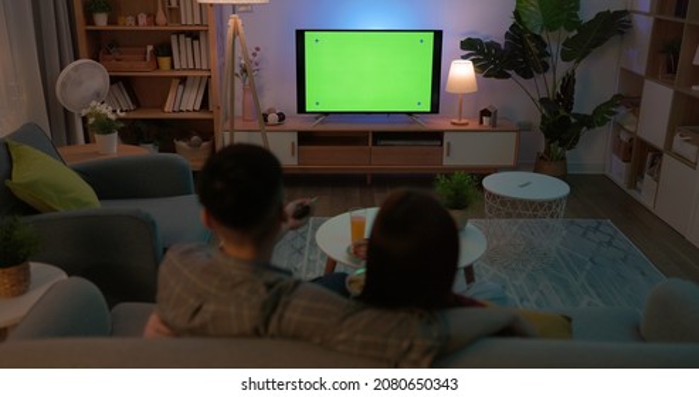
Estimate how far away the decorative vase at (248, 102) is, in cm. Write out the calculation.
Opposite edges: (248, 84), (248, 121)
True size ≈ 28.4 cm
Size in the image = 121 − 84 = 37 px
Focal length ≈ 650 px
Depth = focal length × true size ÷ size in the image = 650 × 28.4 ÷ 37 = 498.9 cm
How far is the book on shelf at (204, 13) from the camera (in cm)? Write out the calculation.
Opposite edges: (203, 4), (204, 25)
True size ≈ 14.8 cm
Size in the image = √((204 − 203)² + (25 − 4)²) = 21 px
Depth = focal length × true size ÷ size in the image = 650 × 14.8 ÷ 21 = 458.1 cm
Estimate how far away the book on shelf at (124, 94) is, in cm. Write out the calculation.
Opposite edges: (114, 82), (129, 111)
True size ≈ 24.4 cm
Size in the image = √((129 − 114)² + (111 − 82)²) = 33 px
Depth = focal length × true size ÷ size in the image = 650 × 24.4 ÷ 33 = 480.6 cm
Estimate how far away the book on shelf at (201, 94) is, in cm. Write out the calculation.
Opposite edges: (205, 77), (196, 111)
True size ≈ 26.1 cm
Size in the image = √((205 − 196)² + (111 − 77)²) = 35 px
Depth = focal length × true size ÷ size in the image = 650 × 26.1 ÷ 35 = 484.7 cm
